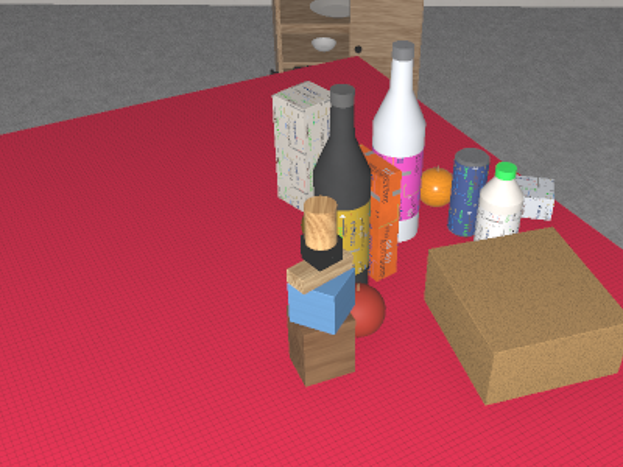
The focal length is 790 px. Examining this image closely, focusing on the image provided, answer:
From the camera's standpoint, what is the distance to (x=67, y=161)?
4.712ft

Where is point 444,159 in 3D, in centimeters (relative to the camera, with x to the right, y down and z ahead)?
(24.0, -13.3, 142.8)

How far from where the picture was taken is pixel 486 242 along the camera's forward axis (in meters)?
1.073

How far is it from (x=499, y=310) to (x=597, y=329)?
0.395 ft

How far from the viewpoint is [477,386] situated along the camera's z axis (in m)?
0.966

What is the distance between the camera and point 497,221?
1.135 metres

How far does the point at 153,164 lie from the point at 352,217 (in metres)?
0.512

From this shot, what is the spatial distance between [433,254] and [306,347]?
0.228 meters

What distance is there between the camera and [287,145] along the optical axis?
125.3 centimetres

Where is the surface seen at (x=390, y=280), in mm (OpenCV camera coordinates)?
(115, 69, 1152)

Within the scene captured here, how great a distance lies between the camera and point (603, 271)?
115.9cm

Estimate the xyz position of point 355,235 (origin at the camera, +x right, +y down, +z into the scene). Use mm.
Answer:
(60, 3, 1062)

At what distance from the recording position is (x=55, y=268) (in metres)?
1.192

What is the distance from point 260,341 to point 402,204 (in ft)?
1.007

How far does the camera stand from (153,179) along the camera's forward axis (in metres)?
1.384

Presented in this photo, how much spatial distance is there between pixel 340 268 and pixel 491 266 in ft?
0.750

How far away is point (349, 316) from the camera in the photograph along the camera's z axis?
0.958m

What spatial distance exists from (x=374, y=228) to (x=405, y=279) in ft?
0.339
